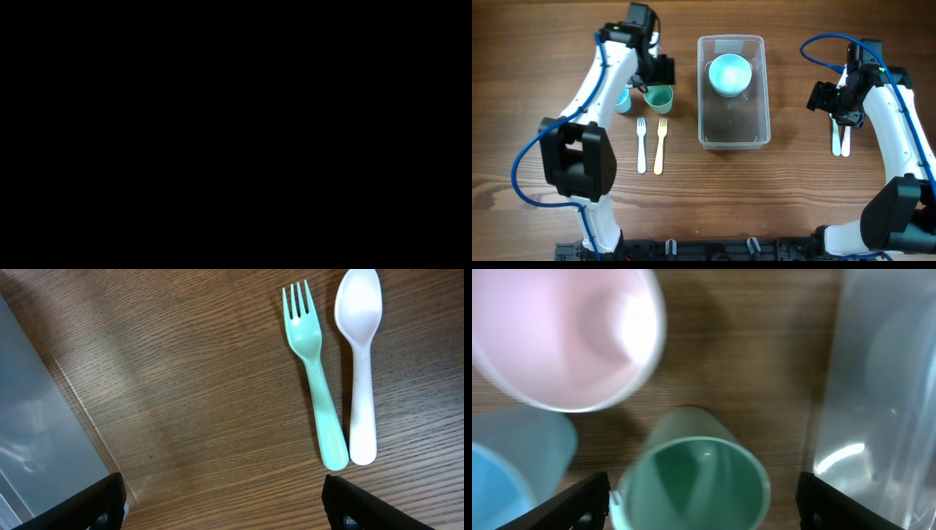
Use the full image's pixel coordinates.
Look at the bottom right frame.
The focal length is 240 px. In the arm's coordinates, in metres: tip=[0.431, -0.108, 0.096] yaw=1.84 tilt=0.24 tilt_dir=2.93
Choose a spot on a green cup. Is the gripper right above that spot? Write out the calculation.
Green cup: pixel (696, 482)
Where the gripper would land: (690, 417)
Gap right in the image ≈ 0.003 m
Gap up in the image ≈ -0.052 m
Image right, in the arm's axes = (cos(yaw), sin(yaw)) = (cos(1.84), sin(1.84)) = (-0.266, 0.964)
Image up, in the arm's axes = (-sin(yaw), cos(yaw)) = (-0.964, -0.266)
Move = gap right × image right + gap up × image up = 0.003 × (-0.266, 0.964) + (-0.052) × (-0.964, -0.266) = (0.049, 0.017) m
New position = tip + move = (0.431, -0.108) + (0.049, 0.017) = (0.480, -0.091) m
Distance to move = √(0.049² + 0.017²) = 0.052 m
Lined up (within 0.02 m)? 0.052 ≥ 0.02, so no
